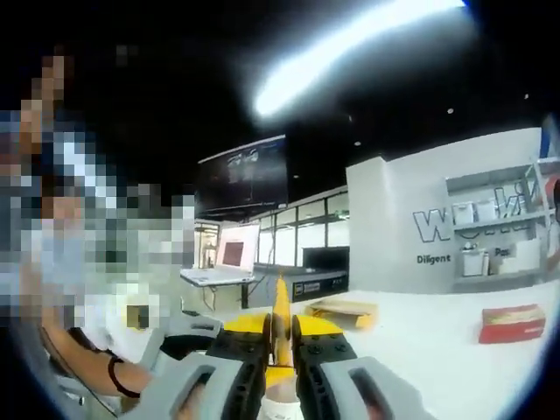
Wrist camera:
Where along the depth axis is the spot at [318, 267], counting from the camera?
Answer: The depth is 389.7 centimetres.
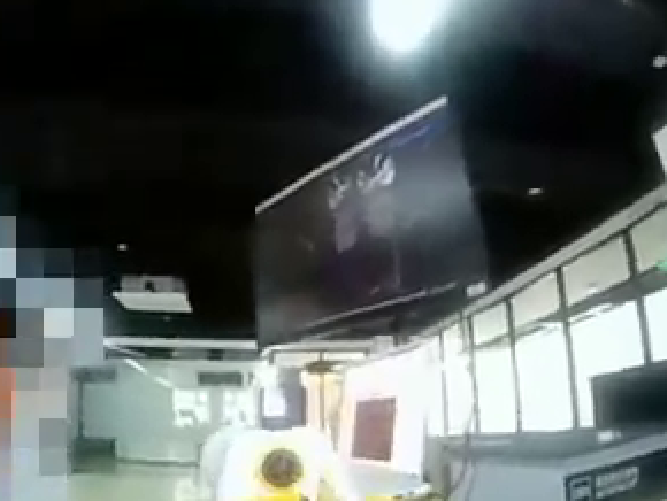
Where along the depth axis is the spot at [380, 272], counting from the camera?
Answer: The depth is 84.6 centimetres.
